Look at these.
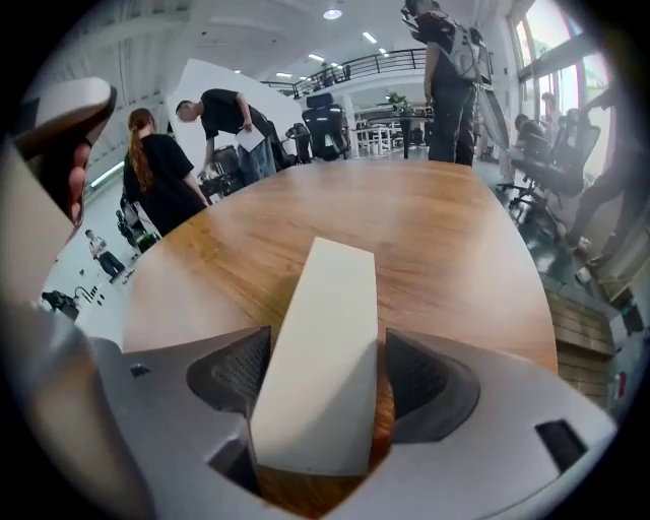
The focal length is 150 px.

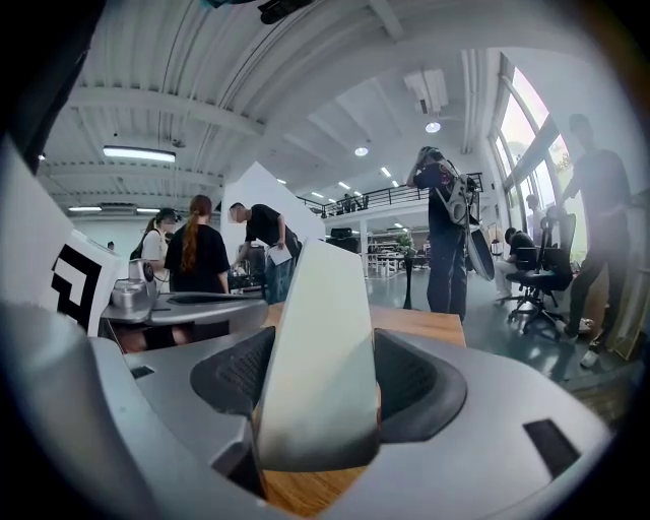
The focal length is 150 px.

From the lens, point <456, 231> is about 1026 mm away.
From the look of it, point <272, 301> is 1902 mm from the camera.
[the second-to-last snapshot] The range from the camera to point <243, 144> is 1216 mm.
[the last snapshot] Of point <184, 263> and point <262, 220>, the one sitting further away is point <262, 220>.
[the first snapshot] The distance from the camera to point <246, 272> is 212 mm.
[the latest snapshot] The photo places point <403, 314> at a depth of 710 mm.
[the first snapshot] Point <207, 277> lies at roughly 222 mm from the camera.
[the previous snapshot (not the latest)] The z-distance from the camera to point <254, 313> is 157 mm.
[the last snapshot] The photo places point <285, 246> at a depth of 1785 mm.
